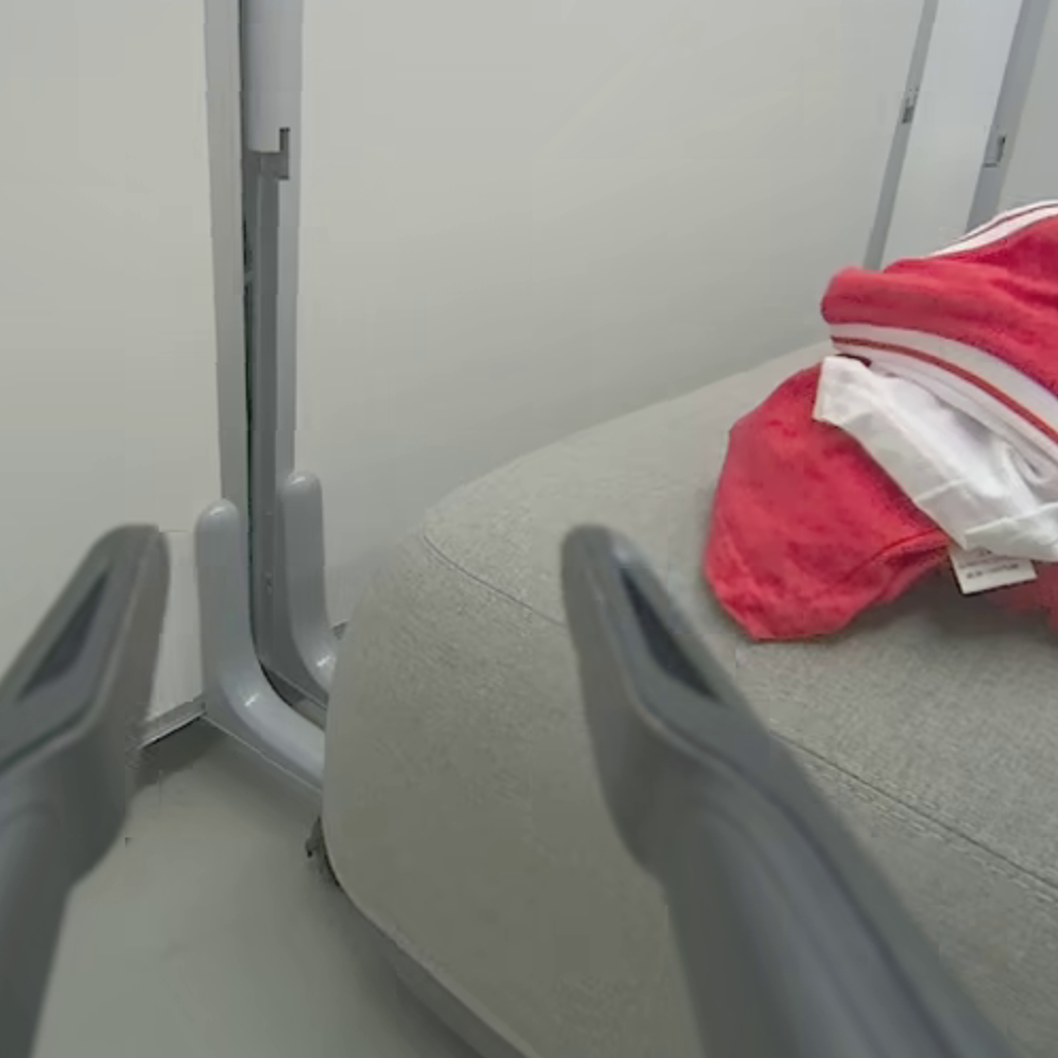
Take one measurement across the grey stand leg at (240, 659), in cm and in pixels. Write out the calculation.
Real size ≈ 20.1 cm
Opposite edges: (195, 533), (282, 776)
Size in the image = √((282 - 195)² + (776 - 533)²) = 258 px
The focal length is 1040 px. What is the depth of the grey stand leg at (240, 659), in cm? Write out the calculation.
Distance = focal length × real size / size in the image = 1040 × 20.1 / 258 = 81.0 cm
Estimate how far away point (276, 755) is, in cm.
79.7
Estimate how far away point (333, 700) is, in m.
0.588
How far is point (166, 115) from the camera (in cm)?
64.0
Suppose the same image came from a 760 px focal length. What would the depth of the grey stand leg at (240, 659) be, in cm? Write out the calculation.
Distance = focal length × real size / size in the image = 760 × 20.1 / 258 = 59.2 cm
